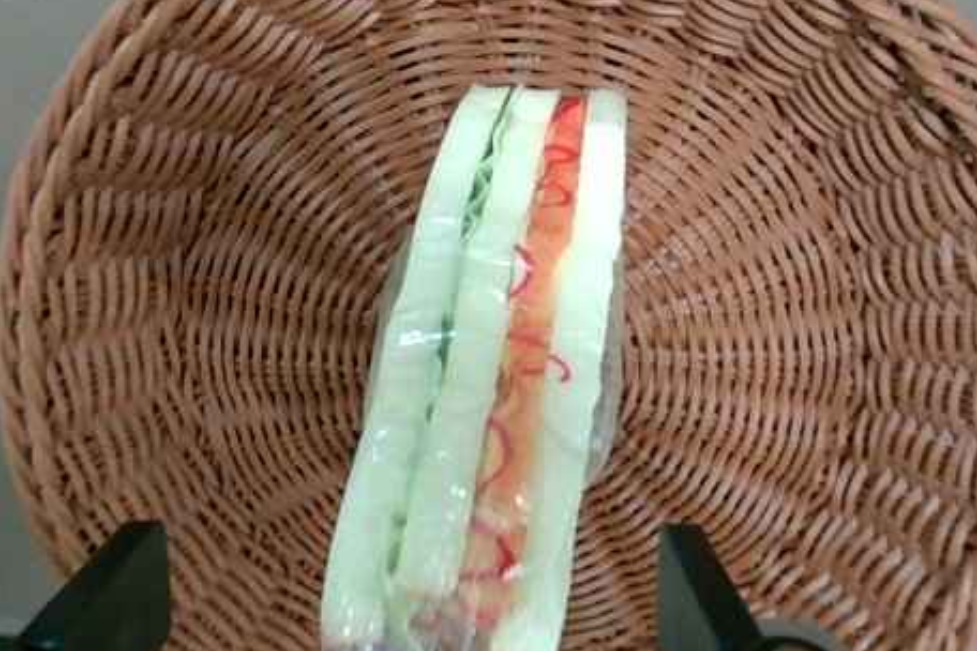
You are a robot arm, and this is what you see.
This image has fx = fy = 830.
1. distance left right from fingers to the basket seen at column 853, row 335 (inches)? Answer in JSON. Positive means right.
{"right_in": 5.1}
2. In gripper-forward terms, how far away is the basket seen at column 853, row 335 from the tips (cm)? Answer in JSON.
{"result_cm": 9.9}
